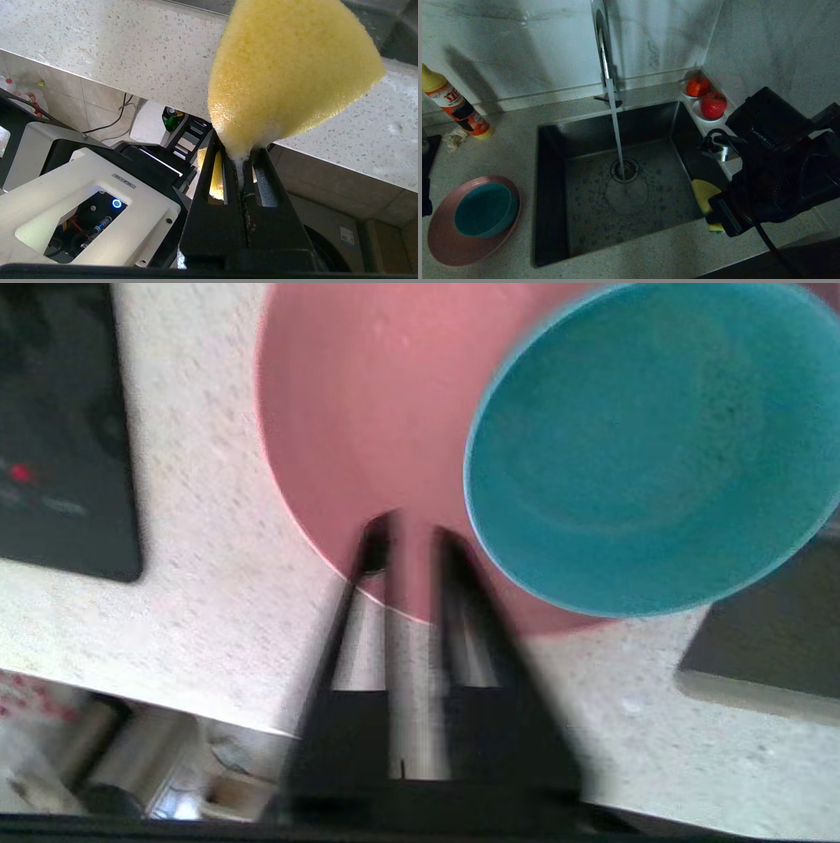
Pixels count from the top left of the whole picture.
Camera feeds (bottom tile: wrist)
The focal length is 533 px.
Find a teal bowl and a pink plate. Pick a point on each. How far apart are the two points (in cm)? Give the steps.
Teal bowl: at (663, 434), depth ~ 20.5 cm
Pink plate: at (342, 419), depth ~ 22.4 cm
Difference across the image ~ 12.5 cm
Depth difference = 22.4 - 20.5 = 1.9 cm
Distance = sqrt(difference across the image**2 + depth difference**2) = sqrt(12.5**2 + 1.9**2) = 12.6 cm
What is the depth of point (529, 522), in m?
0.219
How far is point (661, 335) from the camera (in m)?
0.189
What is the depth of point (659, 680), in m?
0.284
